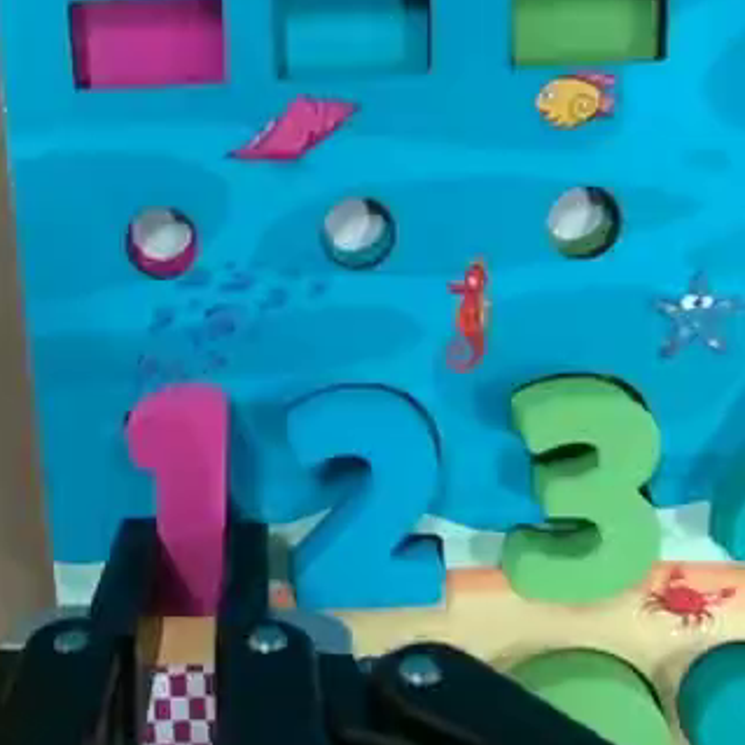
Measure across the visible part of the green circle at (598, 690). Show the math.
Physical span ≈ 2.7 cm
Edges: (539, 654), (671, 734)
Span in the image = √((671 − 539)² + (734 − 654)²) = 154 px
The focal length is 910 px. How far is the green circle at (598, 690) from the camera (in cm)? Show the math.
Depth = focal length × physical span ÷ span in the image = 910 × 2.7 ÷ 154 = 16.0 cm
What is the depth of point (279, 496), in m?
0.16
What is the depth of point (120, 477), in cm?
16.0
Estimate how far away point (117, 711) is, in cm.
11.4
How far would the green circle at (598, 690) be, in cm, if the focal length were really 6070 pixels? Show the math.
Depth = focal length × physical span ÷ span in the image = 6070 × 2.7 ÷ 154 = 106.4 cm
